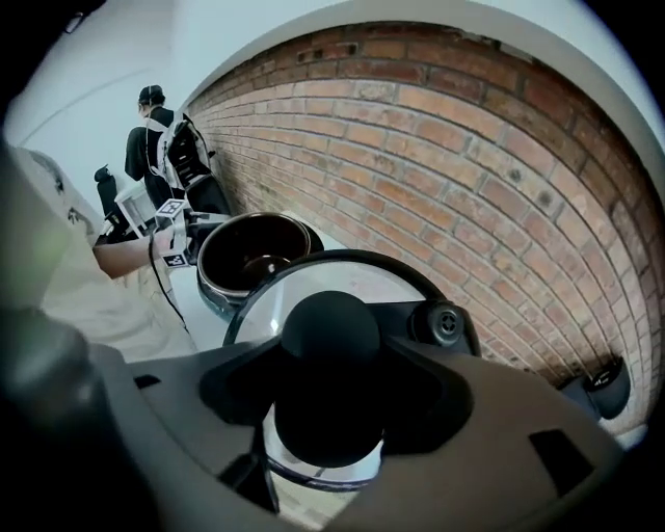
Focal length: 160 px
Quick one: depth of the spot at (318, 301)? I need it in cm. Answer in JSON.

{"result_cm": 9.8}

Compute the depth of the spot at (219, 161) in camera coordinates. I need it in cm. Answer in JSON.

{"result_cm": 108.2}

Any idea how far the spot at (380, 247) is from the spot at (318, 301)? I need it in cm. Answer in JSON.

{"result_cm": 45.3}

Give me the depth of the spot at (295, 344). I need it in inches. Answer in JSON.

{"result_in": 3.4}

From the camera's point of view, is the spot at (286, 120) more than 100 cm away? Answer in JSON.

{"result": false}

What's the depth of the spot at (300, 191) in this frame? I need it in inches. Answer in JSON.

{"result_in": 24.5}

